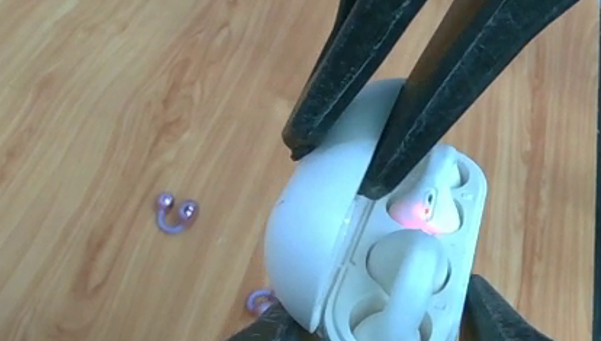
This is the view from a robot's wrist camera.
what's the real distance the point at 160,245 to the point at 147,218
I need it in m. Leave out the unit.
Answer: 0.022
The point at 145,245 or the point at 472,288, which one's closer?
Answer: point at 472,288
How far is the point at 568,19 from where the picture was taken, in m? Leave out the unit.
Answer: 0.693
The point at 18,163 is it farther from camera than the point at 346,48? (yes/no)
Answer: Yes.
